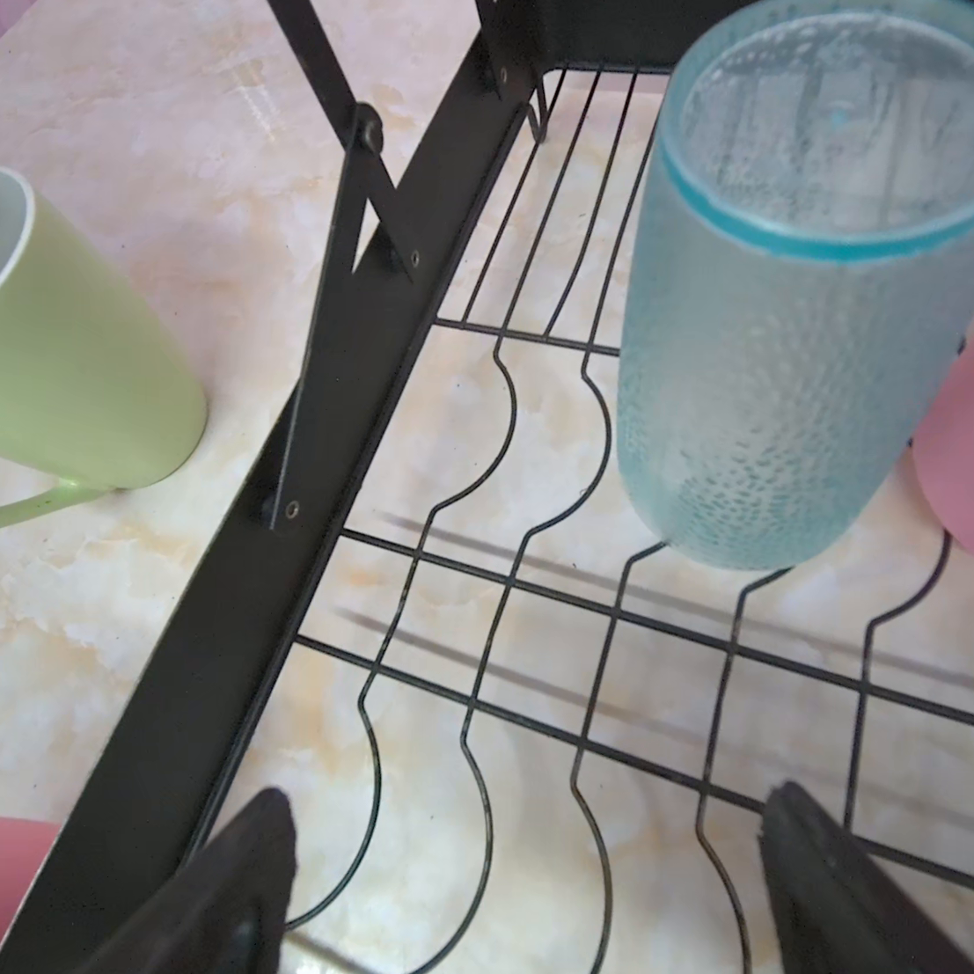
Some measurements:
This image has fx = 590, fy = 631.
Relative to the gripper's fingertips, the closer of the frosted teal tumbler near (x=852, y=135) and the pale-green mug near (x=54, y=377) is the frosted teal tumbler.
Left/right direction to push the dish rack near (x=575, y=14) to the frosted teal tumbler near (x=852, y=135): right.
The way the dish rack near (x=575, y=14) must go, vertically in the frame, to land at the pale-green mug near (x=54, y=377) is down.
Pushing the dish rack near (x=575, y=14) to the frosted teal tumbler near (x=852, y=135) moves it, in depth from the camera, closer
